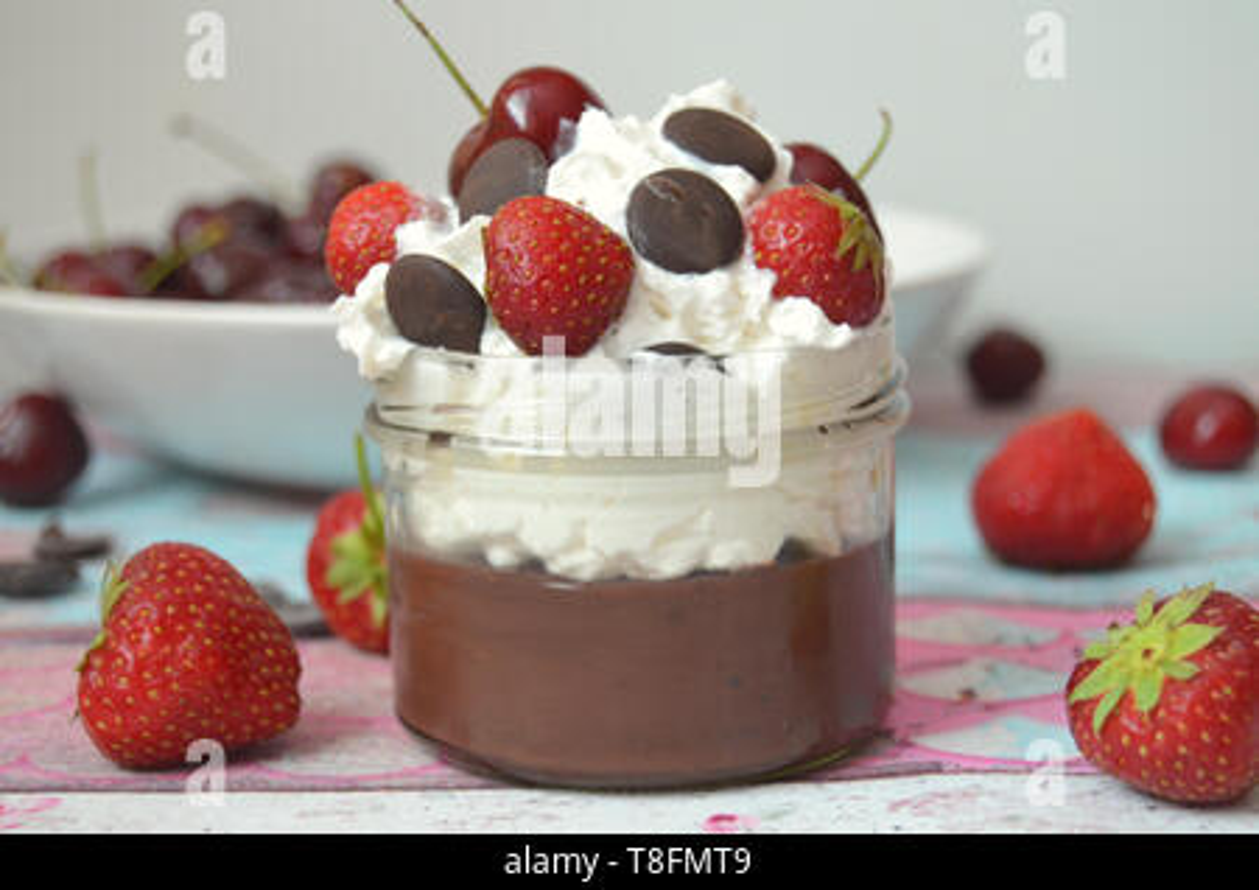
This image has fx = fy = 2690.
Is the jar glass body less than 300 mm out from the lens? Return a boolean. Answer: false
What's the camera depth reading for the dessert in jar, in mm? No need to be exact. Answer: about 425 mm
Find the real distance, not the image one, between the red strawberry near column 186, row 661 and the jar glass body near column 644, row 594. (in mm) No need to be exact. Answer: about 79 mm
